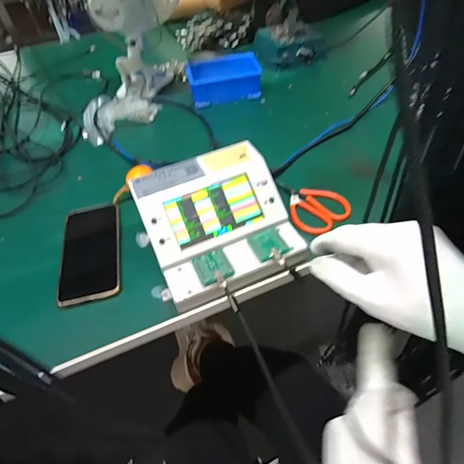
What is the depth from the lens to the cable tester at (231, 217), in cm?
42.6
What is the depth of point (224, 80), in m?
0.68
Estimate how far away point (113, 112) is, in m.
0.66
